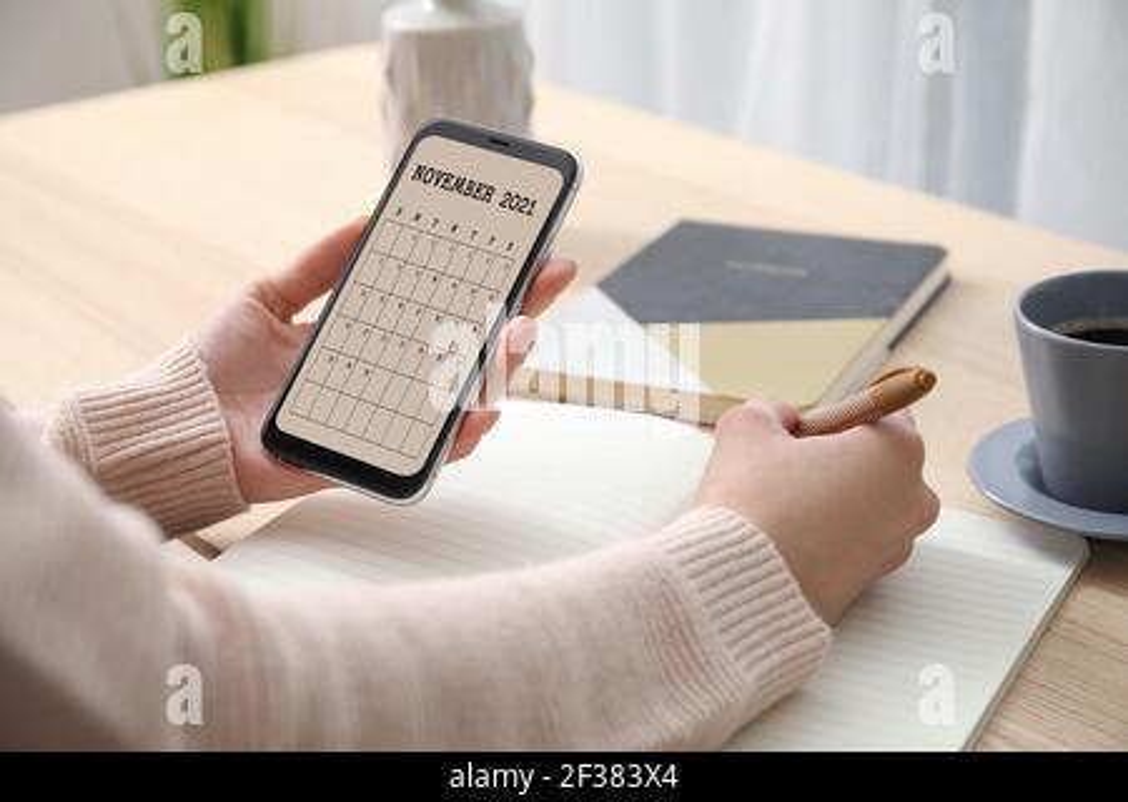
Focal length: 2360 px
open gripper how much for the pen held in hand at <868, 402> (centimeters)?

About 1.2 centimeters across.

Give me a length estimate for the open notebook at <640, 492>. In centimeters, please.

About 28.2 centimeters, I think.

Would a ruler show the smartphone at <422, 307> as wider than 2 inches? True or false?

true

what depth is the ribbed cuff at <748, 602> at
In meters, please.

It's roughly 0.807 meters from the lens.

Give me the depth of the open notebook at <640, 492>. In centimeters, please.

The depth is 90.9 centimeters.

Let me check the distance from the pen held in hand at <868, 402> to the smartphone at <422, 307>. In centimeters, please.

That's roughly 17.8 centimeters.

